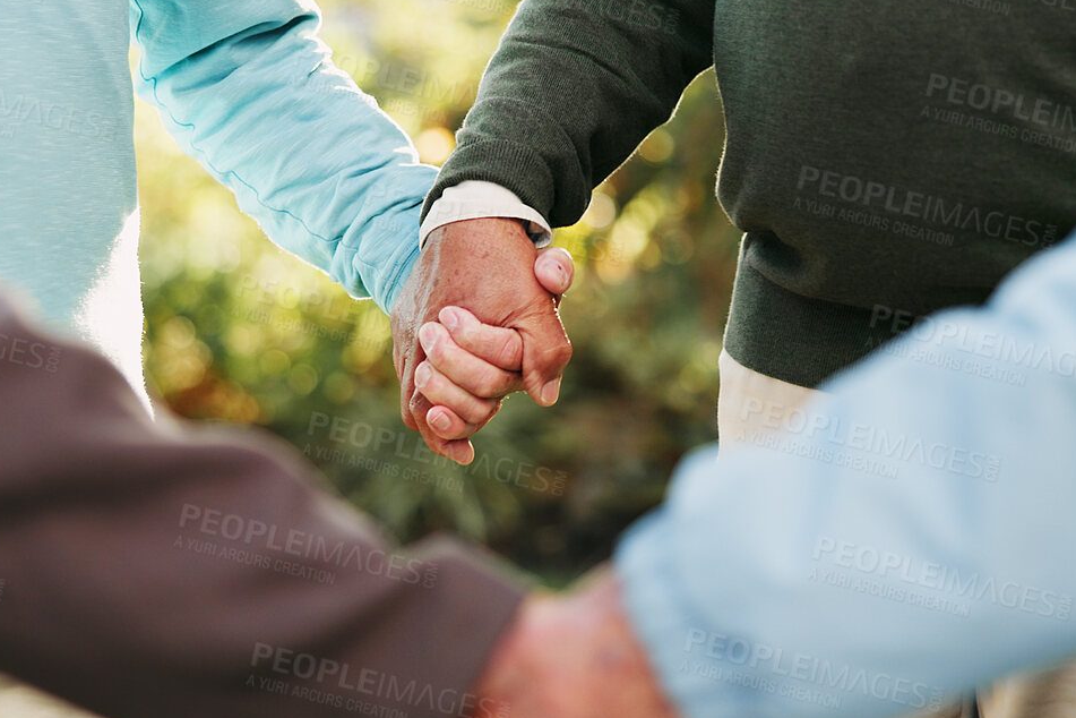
(1) Which is nearer to us in this shot, the spot at (508, 310) or the spot at (5, 53)?
Solution: the spot at (5, 53)
(2) Depth to the shirt cuff at (483, 206), please.
Solution: about 4.8 feet
(3) does the camera sit more than 8.4 feet from the spot at (846, 73)
Yes or no?
Solution: no
(4) How much distance separates the camera from the spot at (442, 384)?
Solution: about 4.8 feet
(5) Estimate, in the real 3D scene, the distance from the spot at (5, 53) to the spot at (508, 310).
Solution: about 1.3 feet
